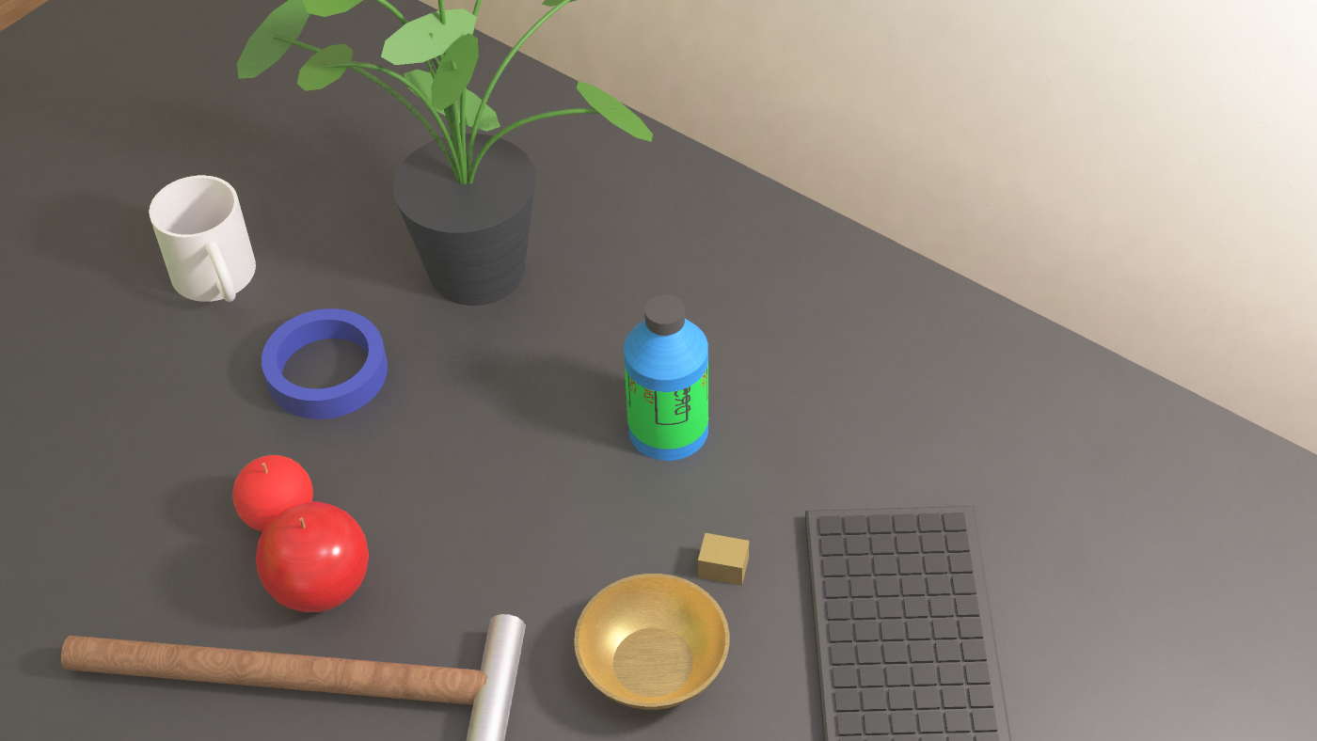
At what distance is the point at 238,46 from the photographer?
5.924ft

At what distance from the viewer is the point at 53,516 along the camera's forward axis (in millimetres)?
1439

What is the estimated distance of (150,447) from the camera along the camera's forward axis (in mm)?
1481

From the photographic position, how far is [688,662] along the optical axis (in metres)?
1.33

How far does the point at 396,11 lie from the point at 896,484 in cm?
53.0

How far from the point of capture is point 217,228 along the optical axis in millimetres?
1530

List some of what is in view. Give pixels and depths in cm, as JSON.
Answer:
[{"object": "block", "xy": [723, 559], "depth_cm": 136.9}, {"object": "hammer", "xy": [325, 671], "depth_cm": 131.3}]

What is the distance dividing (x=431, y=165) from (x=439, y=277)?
0.313 feet

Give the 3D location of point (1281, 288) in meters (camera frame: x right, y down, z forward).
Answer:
(0.542, -0.072, 1.590)

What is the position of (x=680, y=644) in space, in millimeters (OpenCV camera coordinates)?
(16, 201, 1344)

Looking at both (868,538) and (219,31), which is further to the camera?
(219,31)

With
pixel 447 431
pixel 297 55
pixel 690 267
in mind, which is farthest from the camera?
pixel 297 55

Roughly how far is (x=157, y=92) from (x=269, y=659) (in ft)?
2.24

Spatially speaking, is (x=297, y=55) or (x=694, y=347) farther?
(x=297, y=55)

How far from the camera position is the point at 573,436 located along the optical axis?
4.849ft

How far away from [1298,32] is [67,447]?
1029 mm

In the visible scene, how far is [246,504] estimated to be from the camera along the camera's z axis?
1.39m

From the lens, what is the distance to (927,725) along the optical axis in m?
1.28
